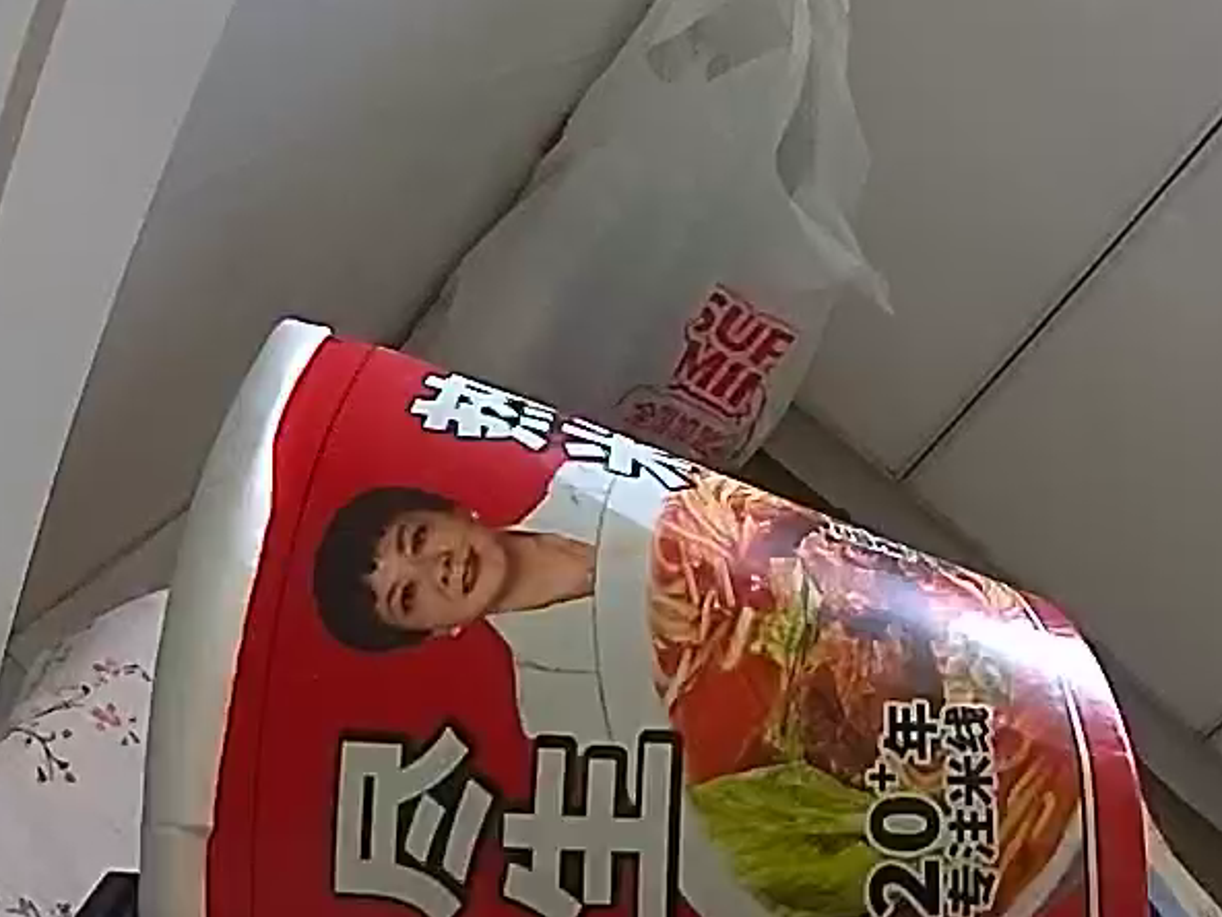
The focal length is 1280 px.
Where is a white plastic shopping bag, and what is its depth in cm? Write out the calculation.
Location: (669, 263)
Edge pixels: (584, 96), (846, 288)
Size in pixels = √((846 − 584)² + (288 − 96)²) = 325 px
True size ≈ 23.8 cm
Depth = focal length × true size ÷ size in pixels = 1280 × 23.8 ÷ 325 = 93.7 cm
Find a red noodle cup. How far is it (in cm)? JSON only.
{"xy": [647, 868], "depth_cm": 9.7}
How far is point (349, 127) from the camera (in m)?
0.625
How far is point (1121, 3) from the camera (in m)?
0.890
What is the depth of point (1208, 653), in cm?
113.6
